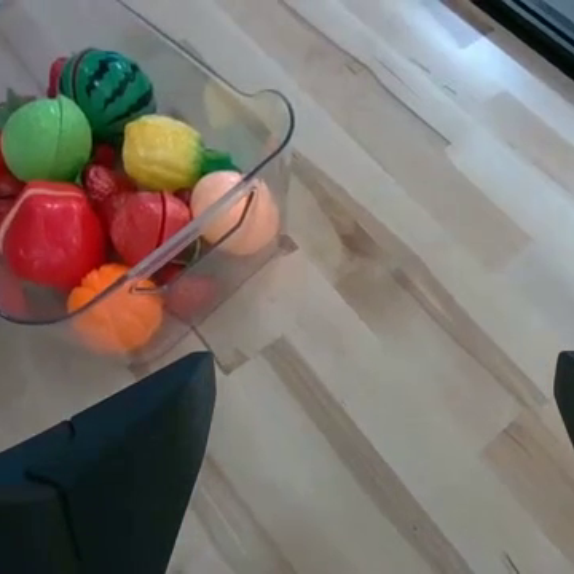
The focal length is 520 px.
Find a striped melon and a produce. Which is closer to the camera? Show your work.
Striped melon: at (104, 80), depth ≈ 33.6 cm
Produce: at (51, 239), depth ≈ 29.1 cm
Comparison: 29.1 < 33.6
Closer to the camera: produce
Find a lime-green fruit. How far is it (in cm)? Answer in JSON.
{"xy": [47, 133], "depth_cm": 31.2}
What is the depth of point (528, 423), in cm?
30.7
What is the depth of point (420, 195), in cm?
37.5
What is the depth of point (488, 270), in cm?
35.0
